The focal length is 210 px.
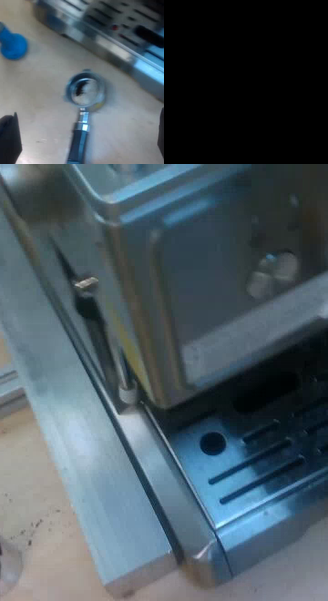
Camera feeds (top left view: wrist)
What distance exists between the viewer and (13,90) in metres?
0.372

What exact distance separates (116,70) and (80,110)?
0.094 meters

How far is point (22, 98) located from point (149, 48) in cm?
22.5

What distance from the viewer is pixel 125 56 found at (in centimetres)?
30.7

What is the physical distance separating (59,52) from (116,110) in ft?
0.486

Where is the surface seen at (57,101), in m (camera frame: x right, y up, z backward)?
(-0.041, -0.033, -0.355)

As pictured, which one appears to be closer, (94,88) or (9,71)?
(94,88)

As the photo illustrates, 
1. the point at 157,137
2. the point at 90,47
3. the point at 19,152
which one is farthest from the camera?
the point at 90,47

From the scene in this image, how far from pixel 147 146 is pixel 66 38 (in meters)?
0.233

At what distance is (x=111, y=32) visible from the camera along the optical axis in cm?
31.9

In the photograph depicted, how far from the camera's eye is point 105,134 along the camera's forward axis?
326 mm

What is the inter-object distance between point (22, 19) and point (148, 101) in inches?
11.21

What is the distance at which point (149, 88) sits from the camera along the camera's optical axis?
1.029ft

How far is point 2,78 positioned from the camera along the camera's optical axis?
38.3 centimetres

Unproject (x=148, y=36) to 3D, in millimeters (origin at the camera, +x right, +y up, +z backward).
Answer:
(98, 68, -310)

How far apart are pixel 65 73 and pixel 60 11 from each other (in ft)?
0.338

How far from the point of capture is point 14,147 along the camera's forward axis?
98 millimetres

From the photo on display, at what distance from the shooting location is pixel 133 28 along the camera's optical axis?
316mm

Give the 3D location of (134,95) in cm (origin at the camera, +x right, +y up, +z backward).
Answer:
(8.6, -2.2, -34.0)

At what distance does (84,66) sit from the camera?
0.368 m

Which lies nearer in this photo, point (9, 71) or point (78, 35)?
point (78, 35)

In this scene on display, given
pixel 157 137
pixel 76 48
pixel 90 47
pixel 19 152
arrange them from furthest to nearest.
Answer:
pixel 76 48
pixel 90 47
pixel 157 137
pixel 19 152

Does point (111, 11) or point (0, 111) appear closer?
point (111, 11)
